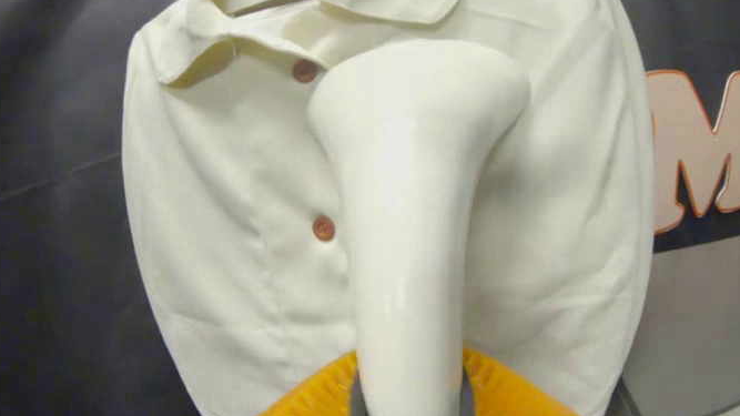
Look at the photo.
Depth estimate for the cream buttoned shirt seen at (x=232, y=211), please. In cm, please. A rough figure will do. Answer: Approximately 23 cm.
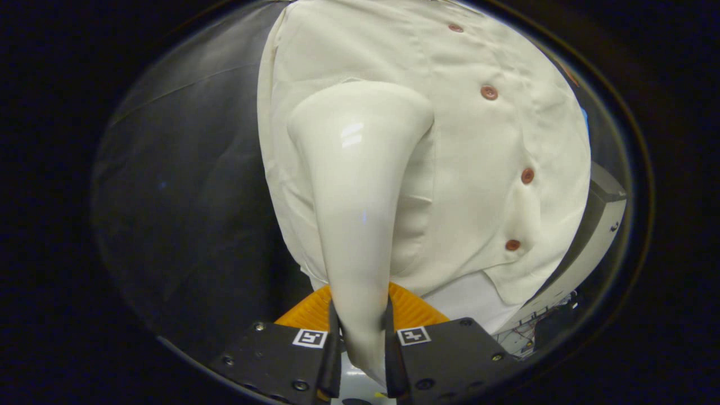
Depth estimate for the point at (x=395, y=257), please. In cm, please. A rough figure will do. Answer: Approximately 19 cm.
